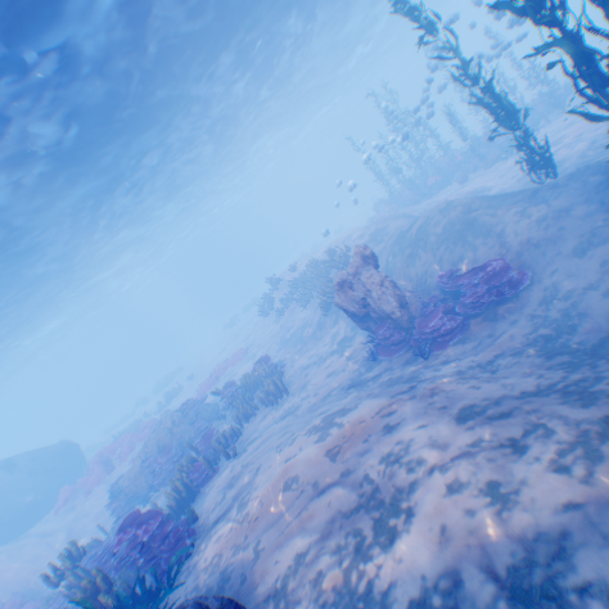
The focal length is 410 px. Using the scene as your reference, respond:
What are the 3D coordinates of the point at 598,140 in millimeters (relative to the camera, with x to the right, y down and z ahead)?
(9623, -5434, 14463)

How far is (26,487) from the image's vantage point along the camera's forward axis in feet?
83.1

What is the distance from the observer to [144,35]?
13.3 m

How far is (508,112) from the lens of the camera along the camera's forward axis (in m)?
10.5

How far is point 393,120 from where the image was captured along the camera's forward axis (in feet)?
80.0

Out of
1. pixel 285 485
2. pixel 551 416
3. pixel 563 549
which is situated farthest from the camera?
pixel 285 485

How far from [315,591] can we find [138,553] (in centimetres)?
569

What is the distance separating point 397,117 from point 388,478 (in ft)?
77.3

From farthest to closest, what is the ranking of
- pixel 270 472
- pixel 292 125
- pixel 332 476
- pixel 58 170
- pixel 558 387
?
pixel 292 125
pixel 58 170
pixel 270 472
pixel 332 476
pixel 558 387

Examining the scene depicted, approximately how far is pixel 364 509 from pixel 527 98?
37.2 m

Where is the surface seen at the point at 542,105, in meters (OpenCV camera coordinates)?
(12.83, -10.82, 23.47)

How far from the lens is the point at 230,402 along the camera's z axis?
16.9 metres

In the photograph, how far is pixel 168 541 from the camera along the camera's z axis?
8430mm

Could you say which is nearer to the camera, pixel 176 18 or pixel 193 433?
pixel 176 18

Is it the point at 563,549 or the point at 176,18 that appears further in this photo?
the point at 176,18

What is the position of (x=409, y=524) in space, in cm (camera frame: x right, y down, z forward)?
(108, 234, 453)

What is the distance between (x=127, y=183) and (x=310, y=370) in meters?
16.4

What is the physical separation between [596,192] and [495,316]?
11.2 ft

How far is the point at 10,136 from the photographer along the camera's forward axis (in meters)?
12.4

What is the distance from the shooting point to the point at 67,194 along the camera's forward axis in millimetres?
18788

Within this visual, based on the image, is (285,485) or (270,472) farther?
(270,472)

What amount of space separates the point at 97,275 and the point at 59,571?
31780 millimetres

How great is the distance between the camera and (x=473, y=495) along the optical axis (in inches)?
171
